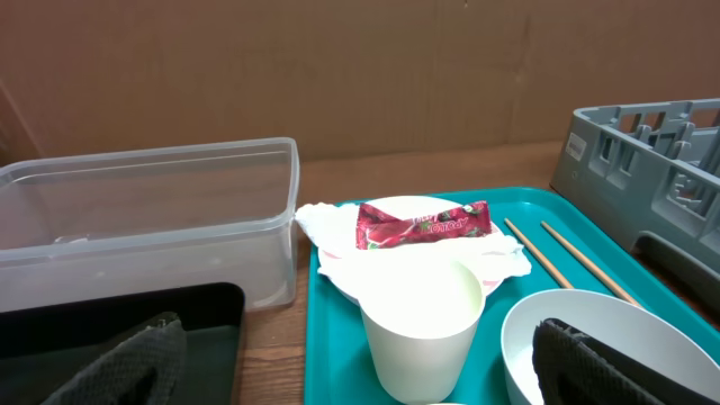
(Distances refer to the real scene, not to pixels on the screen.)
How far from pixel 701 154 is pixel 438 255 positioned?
506mm

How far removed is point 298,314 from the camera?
1.060 ft

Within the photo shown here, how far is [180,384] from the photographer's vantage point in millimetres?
263

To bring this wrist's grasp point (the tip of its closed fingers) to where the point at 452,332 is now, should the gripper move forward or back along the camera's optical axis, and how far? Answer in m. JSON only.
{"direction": "forward", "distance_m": 0.097}

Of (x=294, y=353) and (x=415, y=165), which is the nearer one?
(x=294, y=353)

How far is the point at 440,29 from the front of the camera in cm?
53.7

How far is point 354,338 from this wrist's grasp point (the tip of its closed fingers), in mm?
212

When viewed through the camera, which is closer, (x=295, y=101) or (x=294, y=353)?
(x=294, y=353)

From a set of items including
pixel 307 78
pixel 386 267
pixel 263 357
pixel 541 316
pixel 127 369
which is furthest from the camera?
pixel 307 78

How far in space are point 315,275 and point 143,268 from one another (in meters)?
0.141

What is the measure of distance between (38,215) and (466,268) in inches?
18.58

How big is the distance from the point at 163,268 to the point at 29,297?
0.104m

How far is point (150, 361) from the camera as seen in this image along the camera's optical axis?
0.263 ft

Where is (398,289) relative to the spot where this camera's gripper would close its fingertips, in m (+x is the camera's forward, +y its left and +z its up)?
(0.149, -0.026, -0.024)

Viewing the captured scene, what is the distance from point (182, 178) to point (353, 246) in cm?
22.2

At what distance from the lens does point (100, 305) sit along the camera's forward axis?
28.4 centimetres

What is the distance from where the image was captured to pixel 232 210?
0.458m

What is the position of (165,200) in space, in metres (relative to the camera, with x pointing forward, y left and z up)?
(0.440, 0.236, 0.003)

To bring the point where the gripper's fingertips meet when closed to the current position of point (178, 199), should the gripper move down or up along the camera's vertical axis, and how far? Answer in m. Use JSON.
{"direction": "up", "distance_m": 0.038}

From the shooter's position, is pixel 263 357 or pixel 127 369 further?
pixel 263 357

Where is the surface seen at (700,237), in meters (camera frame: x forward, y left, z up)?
(0.307, -0.288, -0.029)

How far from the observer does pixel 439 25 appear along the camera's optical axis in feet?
1.751

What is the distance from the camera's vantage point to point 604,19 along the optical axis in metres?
0.552

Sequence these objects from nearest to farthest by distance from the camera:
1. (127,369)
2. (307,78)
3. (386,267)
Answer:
1. (127,369)
2. (386,267)
3. (307,78)

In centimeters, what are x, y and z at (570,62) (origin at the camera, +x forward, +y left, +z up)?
(57.8, -33.5, 22.5)

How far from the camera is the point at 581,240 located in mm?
389

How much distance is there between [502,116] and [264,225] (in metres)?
0.484
